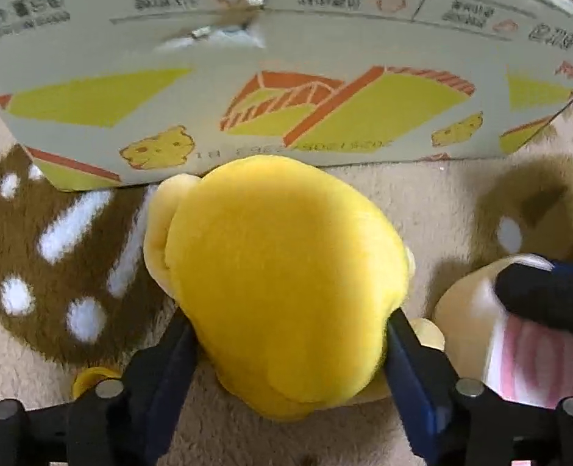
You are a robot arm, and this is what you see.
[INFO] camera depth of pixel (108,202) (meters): 0.150
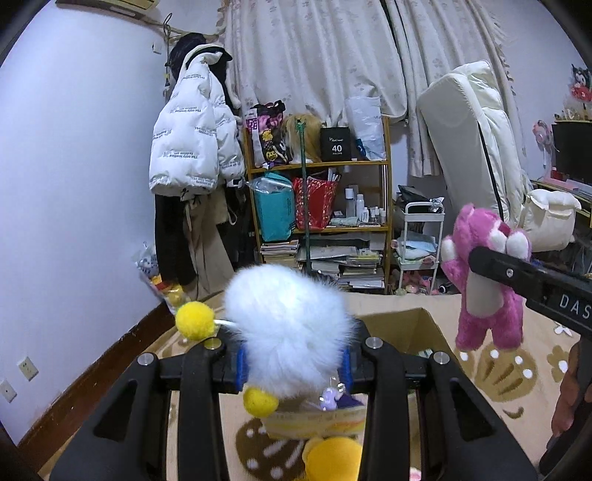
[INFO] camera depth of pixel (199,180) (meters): 0.792
